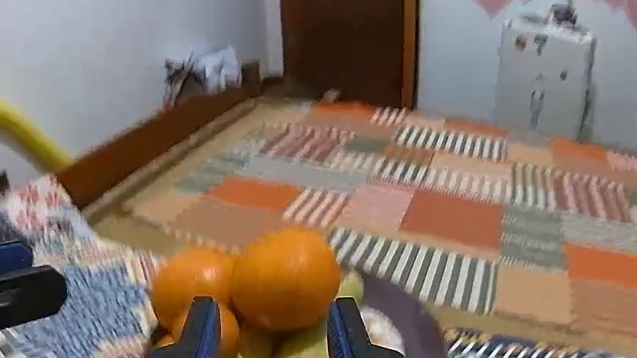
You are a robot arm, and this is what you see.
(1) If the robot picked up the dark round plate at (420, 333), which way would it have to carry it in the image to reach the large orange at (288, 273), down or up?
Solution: up
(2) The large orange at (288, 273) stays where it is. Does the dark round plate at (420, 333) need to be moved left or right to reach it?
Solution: left
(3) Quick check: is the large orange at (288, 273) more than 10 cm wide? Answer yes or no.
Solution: No
